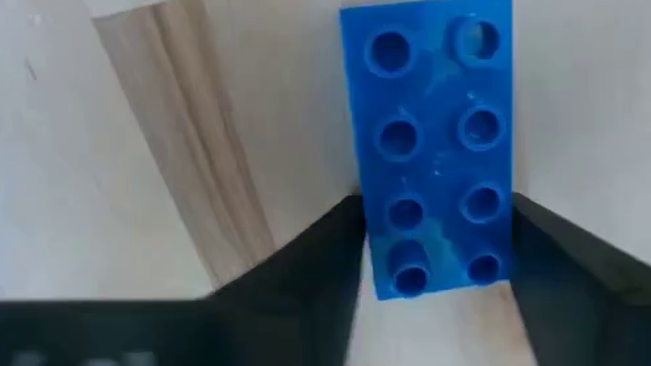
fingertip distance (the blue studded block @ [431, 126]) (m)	0.03
